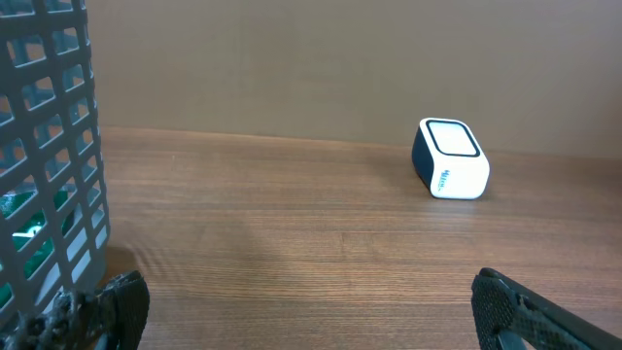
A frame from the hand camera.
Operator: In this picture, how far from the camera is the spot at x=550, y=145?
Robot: 66.5 cm
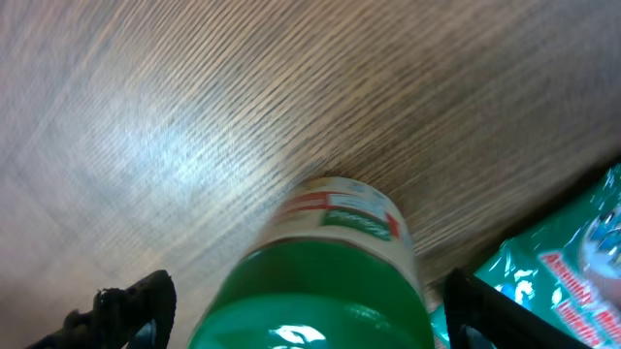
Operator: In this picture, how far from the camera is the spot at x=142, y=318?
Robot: 7.6 cm
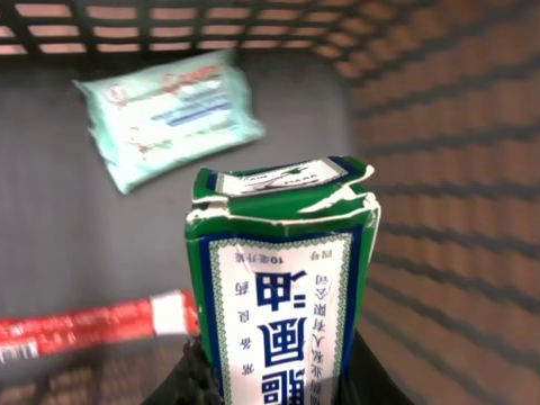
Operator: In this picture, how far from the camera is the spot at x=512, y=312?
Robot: 22.2 cm
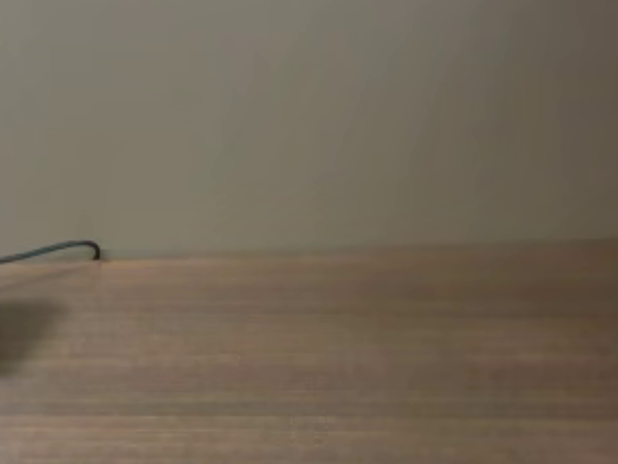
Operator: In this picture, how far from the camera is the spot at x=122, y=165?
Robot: 58.6 cm
